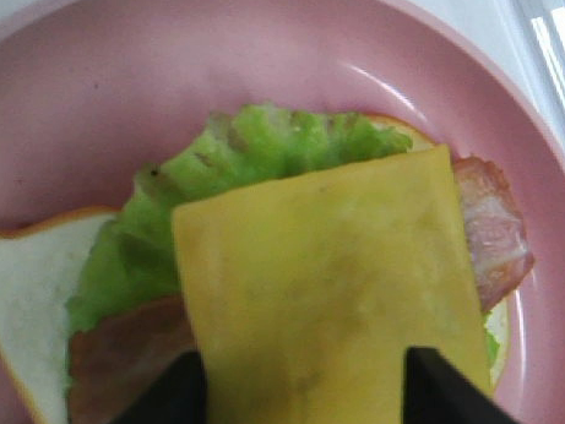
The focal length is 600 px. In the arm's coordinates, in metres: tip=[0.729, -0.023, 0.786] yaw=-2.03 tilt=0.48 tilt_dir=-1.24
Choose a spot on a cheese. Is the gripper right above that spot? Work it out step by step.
Cheese: pixel (320, 333)
Where the gripper would land: (294, 385)
Error right in the image ≈ 0.006 m
Error up in the image ≈ 0.010 m
Image right, in the arm's axes = (cos(yaw), sin(yaw)) = (cos(-2.03), sin(-2.03)) = (-0.443, -0.896)
Image up, in the arm's axes = (-sin(yaw), cos(yaw)) = (0.896, -0.443)
Move = error right × image right + error up × image up = 0.006 × (-0.443, -0.896) + 0.010 × (0.896, -0.443) = (0.006, -0.010) m
Target = tip + move = (0.729, -0.023) + (0.006, -0.010) = (0.735, -0.033) m
Length of the move = √(0.006² + (-0.010)²) = 0.012 m
Lined up (within 0.02 m)? 0.012 < 0.02, so yes
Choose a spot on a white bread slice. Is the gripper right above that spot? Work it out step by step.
White bread slice: pixel (14, 273)
Where the gripper would land: (294, 385)
Error right in the image ≈ -0.054 m
Error up in the image ≈ 0.022 m
Image right, in the arm's axes = (cos(yaw), sin(yaw)) = (cos(-2.03), sin(-2.03)) = (-0.443, -0.896)
Image up, in the arm's axes = (-sin(yaw), cos(yaw)) = (0.896, -0.443)
Move = error right × image right + error up × image up = -0.054 × (-0.443, -0.896) + 0.022 × (0.896, -0.443) = (0.044, 0.039) m
Target = tip + move = (0.729, -0.023) + (0.044, 0.039) = (0.773, 0.016) m
Length of the move = √(0.044² + 0.039²) = 0.059 m
Lined up (within 0.02 m)? 0.059 ≥ 0.02, so no
